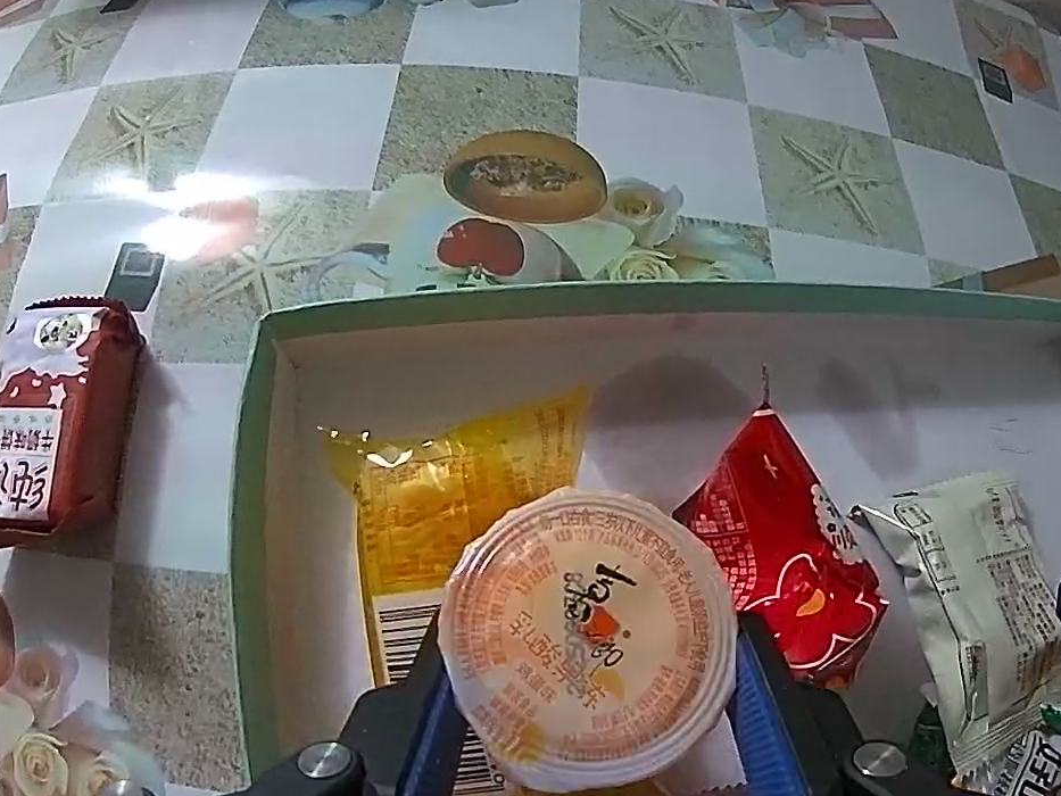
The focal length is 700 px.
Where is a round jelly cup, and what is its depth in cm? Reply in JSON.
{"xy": [590, 652], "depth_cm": 10.4}
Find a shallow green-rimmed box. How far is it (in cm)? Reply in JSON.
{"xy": [249, 466], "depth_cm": 15.4}
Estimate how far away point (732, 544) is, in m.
0.148
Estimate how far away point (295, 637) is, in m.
0.164
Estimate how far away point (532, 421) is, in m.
0.162
